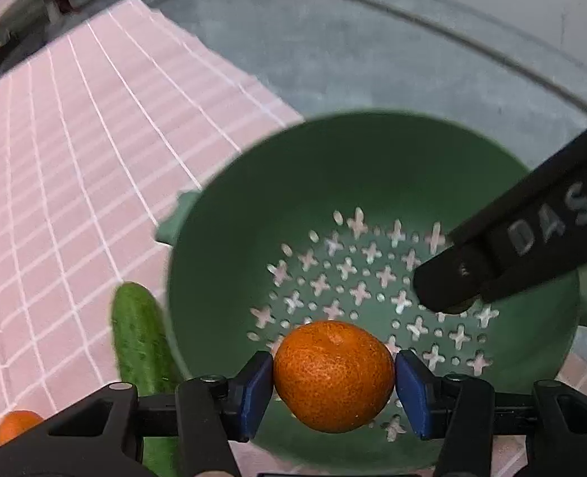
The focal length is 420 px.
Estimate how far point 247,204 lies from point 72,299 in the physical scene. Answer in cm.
approximately 16.4 cm

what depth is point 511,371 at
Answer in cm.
approximately 17.2 cm

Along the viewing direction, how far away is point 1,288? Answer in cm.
approximately 31.1 cm

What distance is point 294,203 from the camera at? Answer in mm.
approximately 257 mm

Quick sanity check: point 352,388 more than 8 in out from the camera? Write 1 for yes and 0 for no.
0

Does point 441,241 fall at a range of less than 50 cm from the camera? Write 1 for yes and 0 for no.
1

